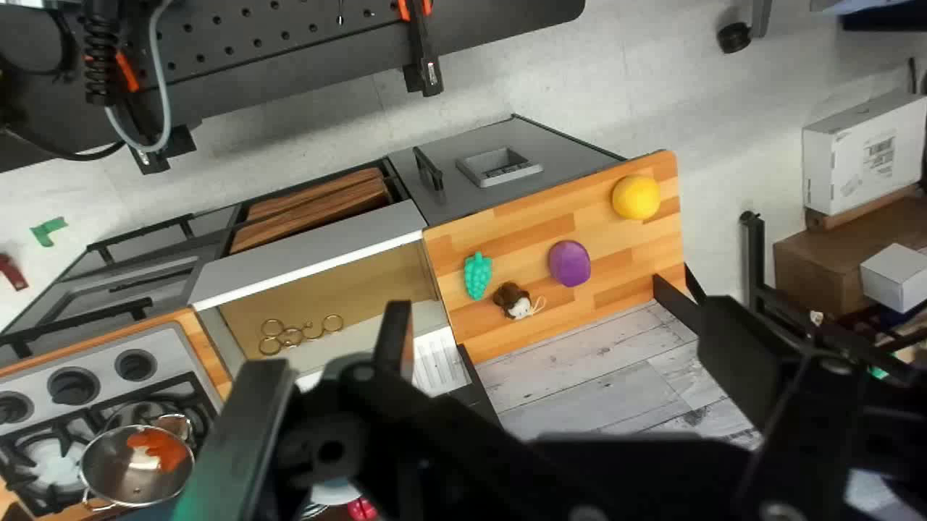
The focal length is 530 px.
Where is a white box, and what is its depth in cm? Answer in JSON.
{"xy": [841, 171], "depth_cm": 152.5}
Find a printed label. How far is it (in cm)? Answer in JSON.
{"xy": [881, 153], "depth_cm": 153.2}
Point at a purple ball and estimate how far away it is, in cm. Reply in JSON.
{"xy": [570, 263], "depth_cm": 77.9}
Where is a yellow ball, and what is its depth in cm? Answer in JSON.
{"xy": [636, 198], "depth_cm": 77.4}
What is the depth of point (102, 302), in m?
0.846
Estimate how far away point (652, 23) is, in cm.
129.2
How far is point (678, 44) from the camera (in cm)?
133.3
